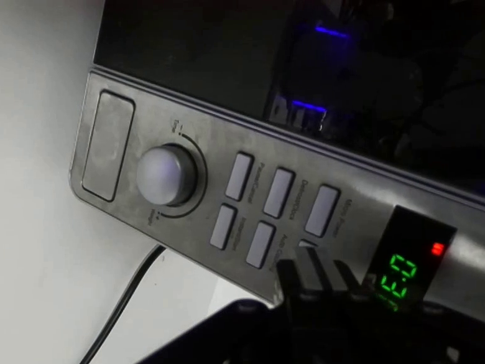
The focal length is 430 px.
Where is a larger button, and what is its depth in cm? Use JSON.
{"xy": [324, 203], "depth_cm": 18.6}
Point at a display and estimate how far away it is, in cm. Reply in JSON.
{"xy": [416, 237], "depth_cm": 17.1}
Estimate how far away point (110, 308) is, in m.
0.38
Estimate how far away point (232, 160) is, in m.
0.20
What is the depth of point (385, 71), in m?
0.17
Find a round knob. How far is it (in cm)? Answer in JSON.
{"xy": [167, 168], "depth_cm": 21.1}
